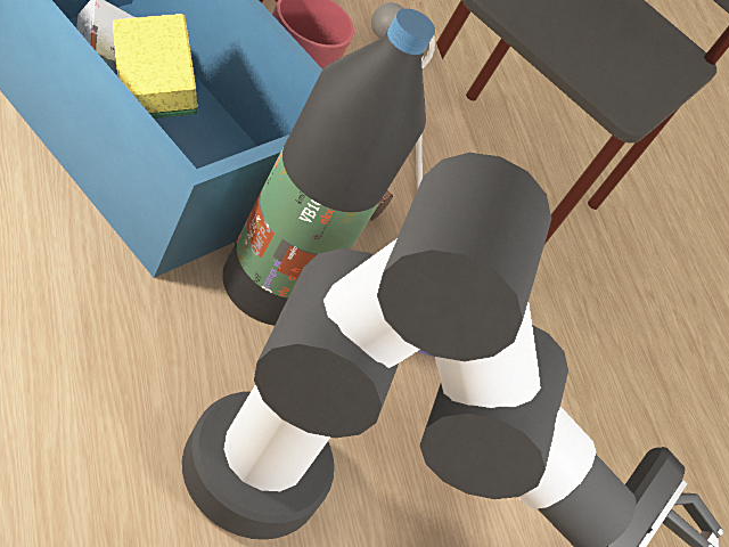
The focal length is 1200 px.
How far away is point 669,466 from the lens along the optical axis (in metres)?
0.884

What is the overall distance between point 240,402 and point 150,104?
0.264 metres

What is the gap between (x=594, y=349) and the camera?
244.2cm

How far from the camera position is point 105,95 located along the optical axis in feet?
3.190

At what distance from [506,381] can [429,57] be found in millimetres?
666

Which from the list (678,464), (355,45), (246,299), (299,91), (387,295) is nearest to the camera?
(387,295)

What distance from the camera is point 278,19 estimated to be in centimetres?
113.9

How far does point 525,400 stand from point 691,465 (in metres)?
1.671

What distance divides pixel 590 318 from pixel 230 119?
4.840 feet

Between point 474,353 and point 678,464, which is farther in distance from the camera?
point 678,464

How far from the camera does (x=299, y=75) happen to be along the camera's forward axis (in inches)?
42.81

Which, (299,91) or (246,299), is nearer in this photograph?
(246,299)

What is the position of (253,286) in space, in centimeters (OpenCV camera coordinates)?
(-9.3, 1.1, 101.0)

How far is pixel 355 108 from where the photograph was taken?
865mm

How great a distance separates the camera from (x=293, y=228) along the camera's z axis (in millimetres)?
950

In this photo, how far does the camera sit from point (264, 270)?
992 mm

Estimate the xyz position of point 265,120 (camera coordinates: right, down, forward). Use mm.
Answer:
(-93, -144, 1140)
